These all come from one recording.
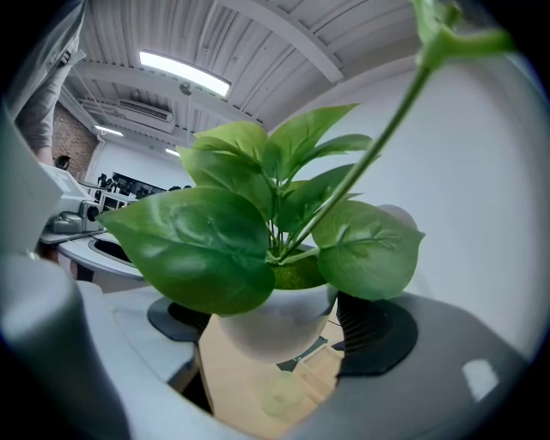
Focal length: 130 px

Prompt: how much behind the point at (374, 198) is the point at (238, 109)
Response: 1.22m.

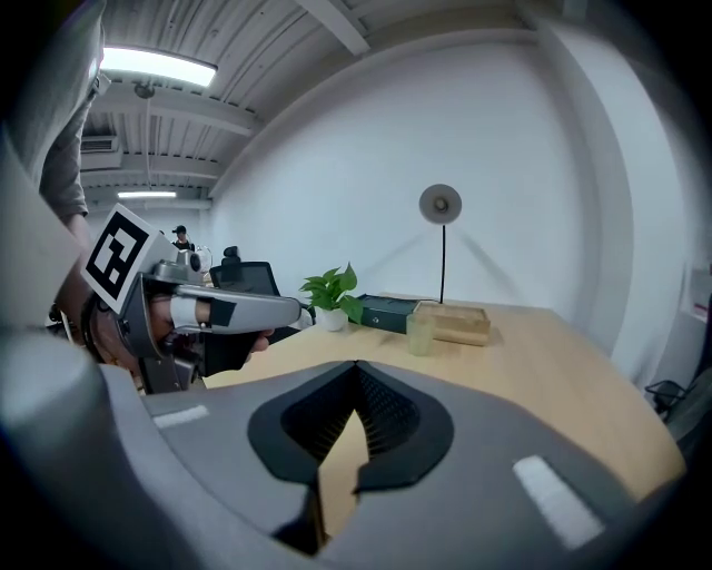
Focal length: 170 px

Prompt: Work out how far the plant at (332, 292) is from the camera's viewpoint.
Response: 0.55m.

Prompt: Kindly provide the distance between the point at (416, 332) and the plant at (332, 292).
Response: 0.29m.

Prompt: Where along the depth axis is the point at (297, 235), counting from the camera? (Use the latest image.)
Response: 1.44m.

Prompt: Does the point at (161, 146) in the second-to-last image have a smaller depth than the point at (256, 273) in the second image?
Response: No.

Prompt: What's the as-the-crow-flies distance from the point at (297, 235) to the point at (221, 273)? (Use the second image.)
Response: 0.72m.

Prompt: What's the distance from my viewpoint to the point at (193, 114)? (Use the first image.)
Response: 2.00m.

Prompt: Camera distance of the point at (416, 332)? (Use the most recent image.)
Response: 0.39m.

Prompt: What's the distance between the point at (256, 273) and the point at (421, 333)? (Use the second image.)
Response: 1.20m.

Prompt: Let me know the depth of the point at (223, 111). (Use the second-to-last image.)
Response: 1.70m.

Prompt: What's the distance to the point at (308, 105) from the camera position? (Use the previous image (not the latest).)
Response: 1.17m.

